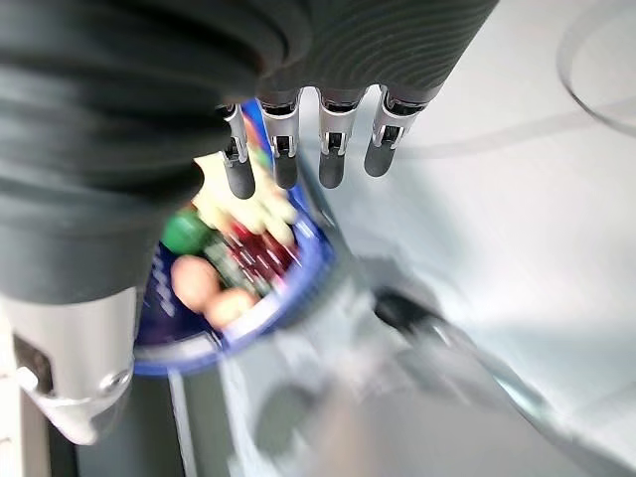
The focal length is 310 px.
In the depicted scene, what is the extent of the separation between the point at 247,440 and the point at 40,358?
74.5cm

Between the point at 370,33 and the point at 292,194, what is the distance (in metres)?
0.293

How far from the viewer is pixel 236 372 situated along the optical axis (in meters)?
0.729

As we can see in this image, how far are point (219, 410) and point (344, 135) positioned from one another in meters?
0.723

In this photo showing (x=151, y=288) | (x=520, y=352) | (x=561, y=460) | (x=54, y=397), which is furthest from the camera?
(x=520, y=352)

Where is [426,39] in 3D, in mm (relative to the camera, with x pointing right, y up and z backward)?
(27, 47, -69)

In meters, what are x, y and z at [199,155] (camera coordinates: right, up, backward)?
(-0.020, 0.019, -0.061)

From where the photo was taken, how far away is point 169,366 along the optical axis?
14.28 inches

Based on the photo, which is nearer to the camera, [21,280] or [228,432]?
[21,280]

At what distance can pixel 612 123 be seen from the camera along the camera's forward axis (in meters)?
0.633

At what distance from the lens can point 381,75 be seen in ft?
0.260

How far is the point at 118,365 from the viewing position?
2.76 inches

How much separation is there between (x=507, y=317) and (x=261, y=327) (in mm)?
514

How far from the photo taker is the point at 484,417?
187 mm

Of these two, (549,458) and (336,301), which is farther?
(336,301)

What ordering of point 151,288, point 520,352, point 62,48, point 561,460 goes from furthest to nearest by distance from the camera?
point 520,352 > point 151,288 > point 561,460 > point 62,48

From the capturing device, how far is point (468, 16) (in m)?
0.066

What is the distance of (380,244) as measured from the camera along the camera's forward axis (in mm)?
694

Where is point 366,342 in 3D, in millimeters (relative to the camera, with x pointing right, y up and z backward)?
(136, -183, -669)

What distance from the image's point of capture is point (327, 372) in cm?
67.9

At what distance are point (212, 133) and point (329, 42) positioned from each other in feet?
0.103

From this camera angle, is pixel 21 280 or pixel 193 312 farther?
pixel 193 312

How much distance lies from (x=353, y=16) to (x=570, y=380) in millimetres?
754
